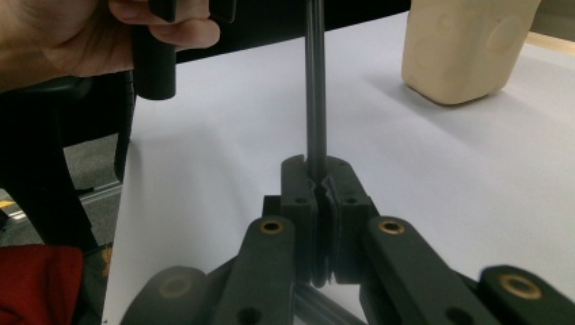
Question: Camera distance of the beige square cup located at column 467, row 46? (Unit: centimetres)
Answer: 24.6 centimeters.

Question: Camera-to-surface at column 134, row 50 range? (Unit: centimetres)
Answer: 19.4 centimeters.

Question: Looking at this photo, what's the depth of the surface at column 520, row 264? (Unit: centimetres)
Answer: 16.2 centimeters.

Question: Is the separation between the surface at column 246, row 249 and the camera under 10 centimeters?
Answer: Yes.

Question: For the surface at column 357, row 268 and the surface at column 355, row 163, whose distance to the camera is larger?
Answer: The surface at column 355, row 163.

